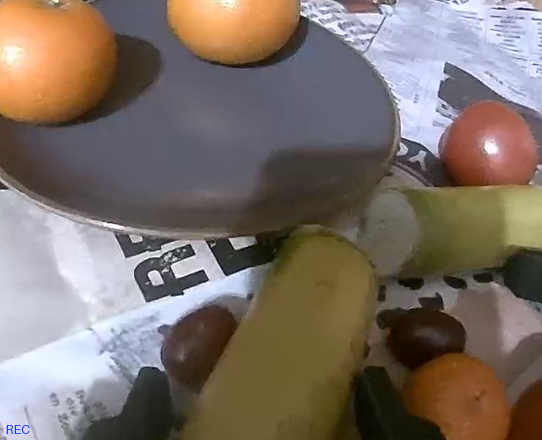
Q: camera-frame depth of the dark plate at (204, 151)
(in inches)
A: 7.4
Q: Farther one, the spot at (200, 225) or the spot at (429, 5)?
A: spot at (429, 5)
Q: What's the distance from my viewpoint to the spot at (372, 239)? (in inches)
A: 6.0
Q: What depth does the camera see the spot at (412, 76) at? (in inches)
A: 10.7
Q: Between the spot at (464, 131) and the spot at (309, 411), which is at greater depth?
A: spot at (464, 131)
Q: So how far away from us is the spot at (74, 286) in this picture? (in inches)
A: 5.7
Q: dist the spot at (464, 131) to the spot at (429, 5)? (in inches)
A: 10.9
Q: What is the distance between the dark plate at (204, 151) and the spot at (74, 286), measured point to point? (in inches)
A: 3.0
